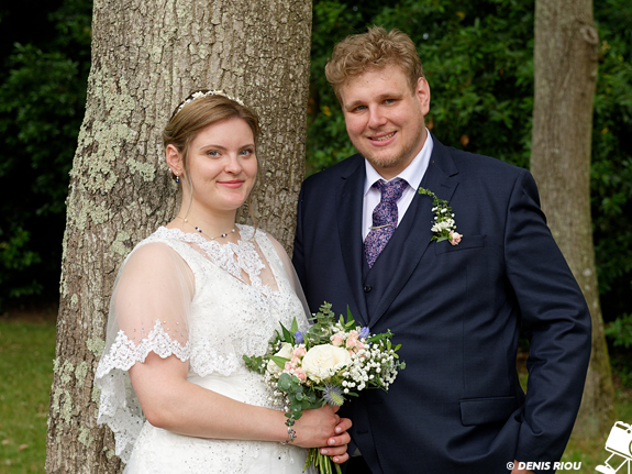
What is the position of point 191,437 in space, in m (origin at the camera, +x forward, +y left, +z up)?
(2.39, 0.42, -0.68)

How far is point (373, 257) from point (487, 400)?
0.69m

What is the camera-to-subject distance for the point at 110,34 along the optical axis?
301cm

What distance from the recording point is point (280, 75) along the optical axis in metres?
3.14

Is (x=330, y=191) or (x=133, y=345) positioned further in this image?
(x=330, y=191)

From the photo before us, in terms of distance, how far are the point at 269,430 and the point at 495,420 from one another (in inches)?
34.3

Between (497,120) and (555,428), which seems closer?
(555,428)

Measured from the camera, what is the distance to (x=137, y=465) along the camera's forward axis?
241 centimetres

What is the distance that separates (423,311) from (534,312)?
0.42 meters

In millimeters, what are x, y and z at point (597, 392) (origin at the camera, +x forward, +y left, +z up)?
(6552, -2595, -1430)

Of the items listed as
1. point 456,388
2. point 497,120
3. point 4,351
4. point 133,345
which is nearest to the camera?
point 133,345

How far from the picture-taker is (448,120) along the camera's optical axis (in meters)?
8.77

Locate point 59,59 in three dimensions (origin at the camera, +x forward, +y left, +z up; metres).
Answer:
(12.29, 4.50, 3.11)

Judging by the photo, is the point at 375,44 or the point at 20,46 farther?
the point at 20,46

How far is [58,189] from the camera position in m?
12.6

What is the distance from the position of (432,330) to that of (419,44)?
7300 mm

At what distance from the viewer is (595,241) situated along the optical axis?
942 cm

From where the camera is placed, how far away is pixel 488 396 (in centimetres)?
266

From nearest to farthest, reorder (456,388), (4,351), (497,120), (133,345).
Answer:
(133,345) < (456,388) < (497,120) < (4,351)

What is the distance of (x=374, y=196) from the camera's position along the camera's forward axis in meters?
2.97

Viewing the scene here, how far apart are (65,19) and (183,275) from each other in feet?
38.5

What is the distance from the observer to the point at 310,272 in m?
2.99

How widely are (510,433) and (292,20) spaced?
1.97 metres
